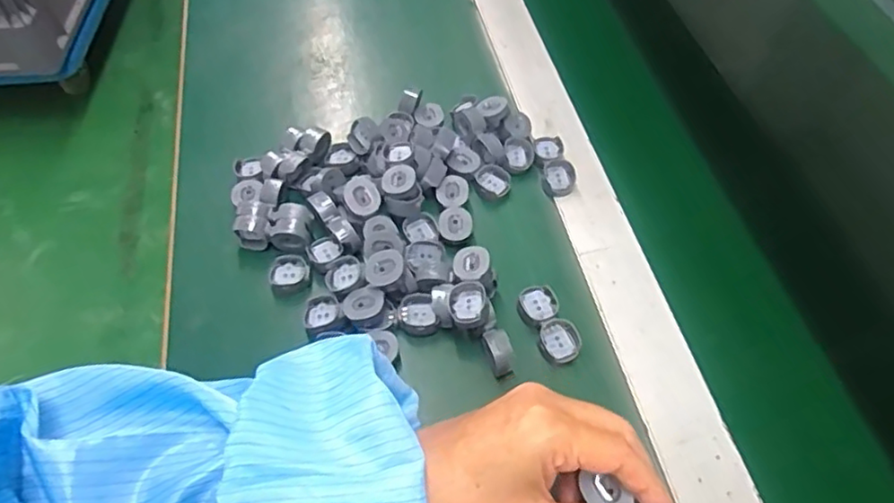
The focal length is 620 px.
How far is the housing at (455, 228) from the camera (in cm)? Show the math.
Endpoints: (455, 206), (455, 245)
Real span ≈ 2.9 cm
Span in pixels = 245 - 206 = 39 px
Distance from the camera = focal length · real span / span in pixels = 620 · 2.9 / 39 = 46.1 cm
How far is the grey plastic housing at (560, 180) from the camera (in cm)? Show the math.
Endpoints: (558, 159), (558, 197)
Real span ≈ 3.1 cm
Span in pixels = 197 - 159 = 38 px
Distance from the camera = focal length · real span / span in pixels = 620 · 3.1 / 38 = 50.6 cm
